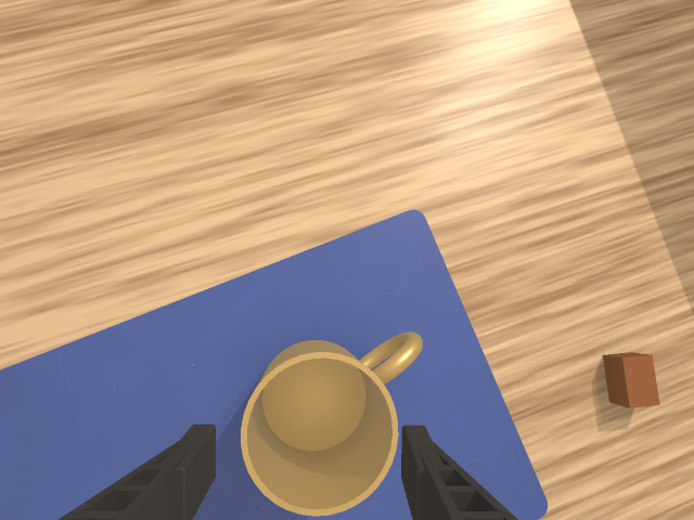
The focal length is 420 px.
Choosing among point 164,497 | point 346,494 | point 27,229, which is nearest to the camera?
point 164,497

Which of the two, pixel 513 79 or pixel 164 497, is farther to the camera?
pixel 513 79

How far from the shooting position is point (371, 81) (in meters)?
0.328

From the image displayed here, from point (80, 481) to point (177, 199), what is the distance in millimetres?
195

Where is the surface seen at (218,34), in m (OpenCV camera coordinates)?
(-0.097, -0.171, 0.319)

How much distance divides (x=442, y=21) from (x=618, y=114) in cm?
16.5

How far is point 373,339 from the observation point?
0.303 m

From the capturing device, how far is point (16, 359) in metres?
0.276

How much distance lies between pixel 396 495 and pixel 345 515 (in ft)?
0.122

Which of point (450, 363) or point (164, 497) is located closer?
point (164, 497)

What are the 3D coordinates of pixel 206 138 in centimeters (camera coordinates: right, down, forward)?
(-10.3, -8.9, 30.8)

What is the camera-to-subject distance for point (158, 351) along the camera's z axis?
28.6 cm

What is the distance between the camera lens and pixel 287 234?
0.306 meters

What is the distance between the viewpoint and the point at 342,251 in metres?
0.308

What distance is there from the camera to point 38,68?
301mm

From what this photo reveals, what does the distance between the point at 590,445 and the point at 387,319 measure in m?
0.179

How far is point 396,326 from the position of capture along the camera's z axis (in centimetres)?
30.6
